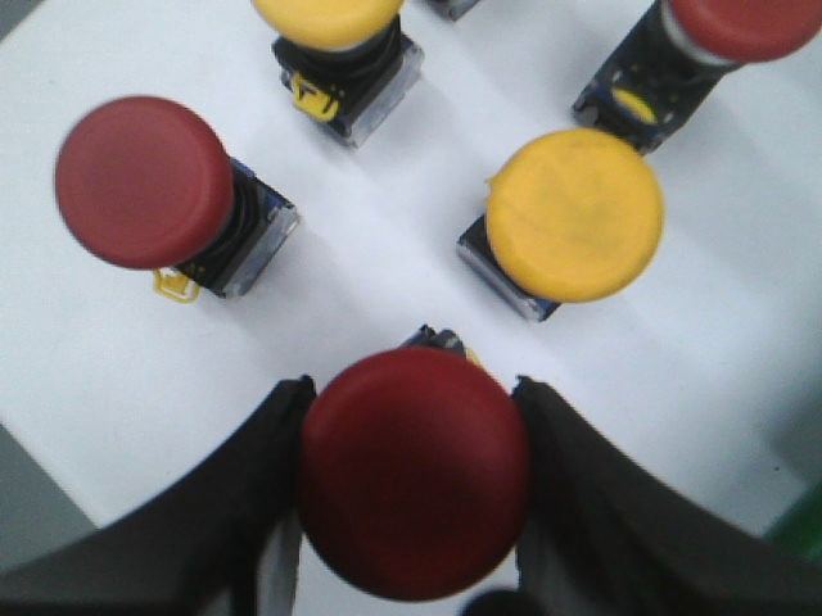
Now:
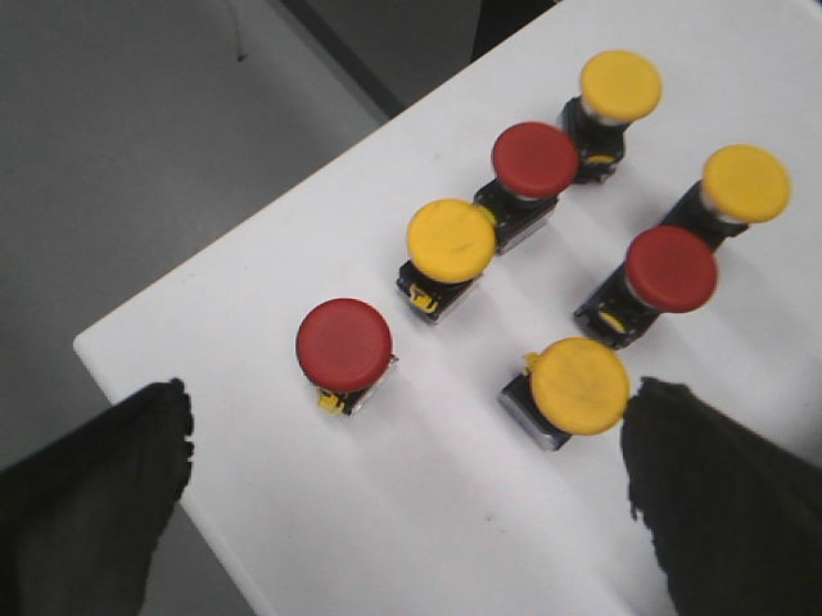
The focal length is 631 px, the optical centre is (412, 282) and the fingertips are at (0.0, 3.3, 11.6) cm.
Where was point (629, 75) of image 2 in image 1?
out of view
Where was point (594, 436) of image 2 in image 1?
[599, 301]
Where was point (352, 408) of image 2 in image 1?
[225, 288]
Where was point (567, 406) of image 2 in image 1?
[547, 255]
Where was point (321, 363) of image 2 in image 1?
[101, 226]
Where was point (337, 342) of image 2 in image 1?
[124, 184]
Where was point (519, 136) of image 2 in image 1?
out of view
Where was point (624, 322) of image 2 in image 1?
[656, 104]
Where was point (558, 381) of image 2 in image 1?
[531, 213]
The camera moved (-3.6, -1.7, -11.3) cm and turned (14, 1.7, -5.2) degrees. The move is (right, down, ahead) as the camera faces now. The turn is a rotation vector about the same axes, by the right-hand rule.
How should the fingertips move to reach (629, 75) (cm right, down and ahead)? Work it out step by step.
Same point in image 1: out of view, so can't triangulate
Estimated depth ≈ 29.5 cm
Right of the camera = (x - centre x) · depth / focal length = (629 - 412) · 29.5 / 631 = 10.1 cm
Down from the camera = (y - centre y) · depth / focal length = (75 - 282) · 29.5 / 631 = -9.7 cm
From the fingertips = (right, down, depth) - fingertips = (10.1, -9.7, 29.5) - (0.0, 3.3, 11.6) = (10.1, -13.0, 17.9) cm
Would the fingertips close on that exact spot? no
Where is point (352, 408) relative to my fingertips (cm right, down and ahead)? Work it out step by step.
Same point in image 1: (225, 288)
Lens distortion: small
With the camera's turn undone = (225, 288) rotated by (-14, -1.7, 5.2) degrees = (192, 427)
Shift in x = 192 - 352 = -160 px
Pixels from centre = 192 - 412 = -220 px
Depth = (focal length · move right - pixels from centre · move ahead) / shift = (631 · (-3.6) - (-220) · (-11.3)) / (-160) = (-2271.6 - 2486) / (-160) = -4757.6 / (-160) = 29.7 cm
Right of the camera = (x - centre x) · depth / focal length = (352 - 412) · 29.7 / 631 = -2.8 cm
Down from the camera = (y - centre y) · depth / focal length = (408 - 282) · 29.7 / 631 = 5.9 cm
From the fingertips = (right, down, depth) - fingertips = (-2.8, 5.9, 29.7) - (0.0, 3.3, 11.6) = (-2.8, 2.6, 18.1) cm
Would the fingertips close on that exact spot? no
